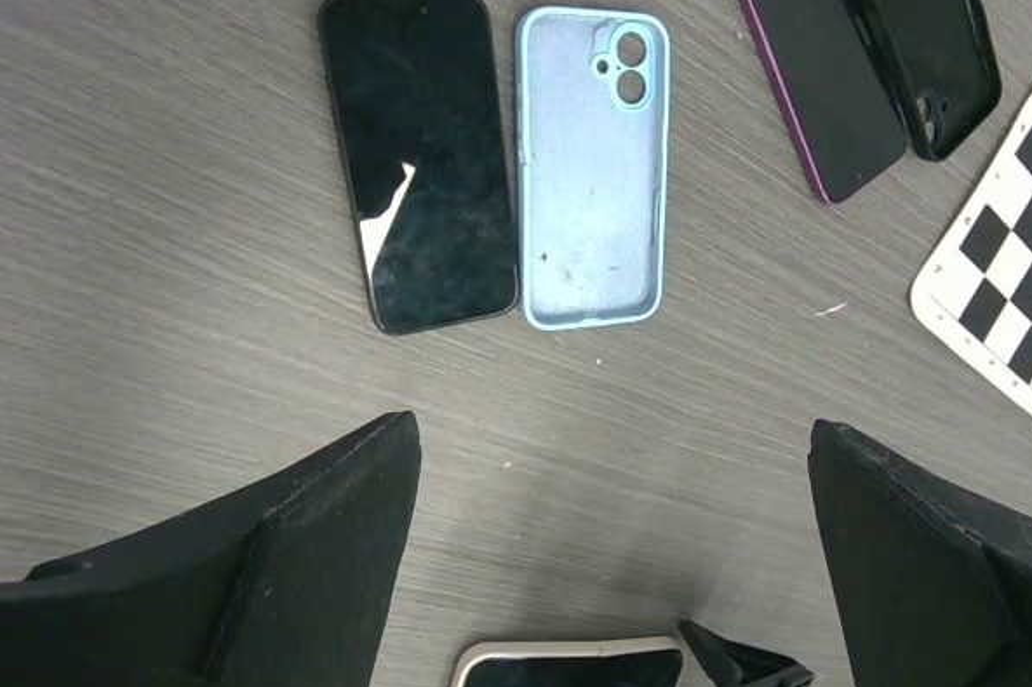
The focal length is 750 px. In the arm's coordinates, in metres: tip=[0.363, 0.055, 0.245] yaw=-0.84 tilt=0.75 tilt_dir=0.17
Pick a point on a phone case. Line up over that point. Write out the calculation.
Phone case: at (590, 134)
Going straight down, the gripper lands at: (398, 266)
Error right in the picture ≈ 0.095 m
Error up in the picture ≈ 0.058 m
Picture right, in the arm's axes = (cos(yaw), sin(yaw)) = (cos(-0.84), sin(-0.84)) = (0.667, -0.745)
Picture up, in the arm's axes = (-sin(yaw), cos(yaw)) = (0.745, 0.667)
Move = error right * picture right + error up * picture up = 0.095 * (0.667, -0.745) + 0.058 * (0.745, 0.667) = (0.107, -0.032) m
Goal = tip + move = (0.363, 0.055) + (0.107, -0.032) = (0.470, 0.023) m
Distance to move = sqrt(0.107^2 + (-0.032)^2) = 0.112 m
Lined up before moving (within 0.02 m)? 0.112 >= 0.02, so no
